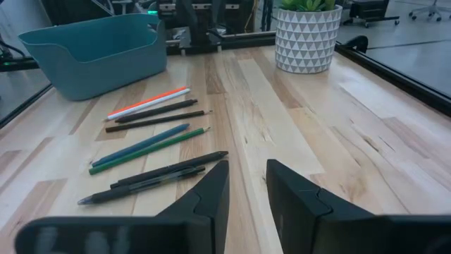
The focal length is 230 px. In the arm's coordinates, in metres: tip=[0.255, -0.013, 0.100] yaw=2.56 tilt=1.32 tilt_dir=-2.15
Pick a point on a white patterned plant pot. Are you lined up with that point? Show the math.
White patterned plant pot: at (306, 39)
Going straight down, the gripper lands: below the image
Gap right in the image ~ 0.154 m
Gap up in the image ~ 0.405 m
Image right, in the arm's axes = (cos(yaw), sin(yaw)) = (cos(2.56), sin(2.56)) = (-0.836, 0.549)
Image up, in the arm's axes = (-sin(yaw), cos(yaw)) = (-0.549, -0.836)
Move = gap right * image right + gap up * image up = 0.154 * (-0.836, 0.549) + 0.405 * (-0.549, -0.836) = (-0.351, -0.254) m
Target = tip + move = (0.255, -0.013) + (-0.351, -0.254) = (-0.096, -0.267) m
Length of the move = sqrt((-0.351)**2 + (-0.254)**2) = 0.433 m
Lined up (within 0.02 m)? 0.433 >= 0.02, so no
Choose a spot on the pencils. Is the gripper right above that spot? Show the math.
Pencils: at (148, 104)
Going straight down, the gripper lands: below the image
Gap right in the image ~ -0.159 m
Gap up in the image ~ 0.299 m
Image right, in the arm's axes = (cos(yaw), sin(yaw)) = (cos(2.56), sin(2.56)) = (-0.836, 0.549)
Image up, in the arm's axes = (-sin(yaw), cos(yaw)) = (-0.549, -0.836)
Move = gap right * image right + gap up * image up = -0.159 * (-0.836, 0.549) + 0.299 * (-0.549, -0.836) = (-0.031, -0.337) m
Target = tip + move = (0.255, -0.013) + (-0.031, -0.337) = (0.224, -0.350) m
Length of the move = sqrt((-0.031)**2 + (-0.337)**2) = 0.338 m
Lined up (within 0.02 m)? 0.338 >= 0.02, so no
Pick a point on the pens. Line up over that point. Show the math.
Pens: at (152, 176)
Going straight down, the gripper lands: below the image
Gap right in the image ~ -0.101 m
Gap up in the image ~ 0.110 m
Image right, in the arm's axes = (cos(yaw), sin(yaw)) = (cos(2.56), sin(2.56)) = (-0.836, 0.549)
Image up, in the arm's axes = (-sin(yaw), cos(yaw)) = (-0.549, -0.836)
Move = gap right * image right + gap up * image up = -0.101 * (-0.836, 0.549) + 0.110 * (-0.549, -0.836) = (0.024, -0.147) m
Target = tip + move = (0.255, -0.013) + (0.024, -0.147) = (0.279, -0.160) m
Length of the move = sqrt(0.024**2 + (-0.147)**2) = 0.149 m
Already lined up (within 0.02 m)? 0.149 >= 0.02, so no
